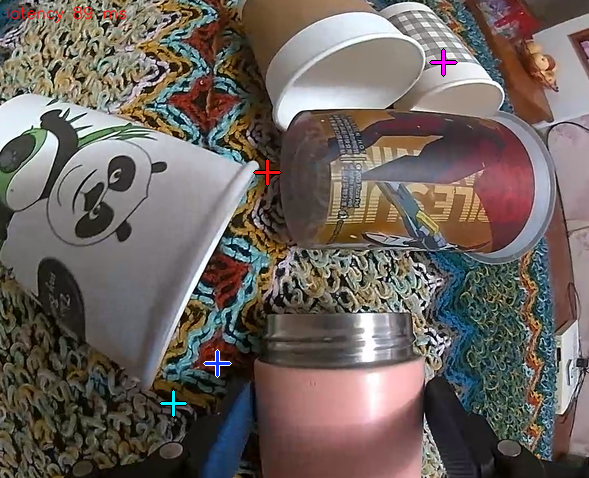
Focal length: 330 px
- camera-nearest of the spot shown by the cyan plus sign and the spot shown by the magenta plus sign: spot shown by the cyan plus sign
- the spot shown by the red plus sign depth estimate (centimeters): 15.0
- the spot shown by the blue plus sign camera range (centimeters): 12.4
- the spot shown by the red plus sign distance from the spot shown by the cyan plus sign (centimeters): 10.8
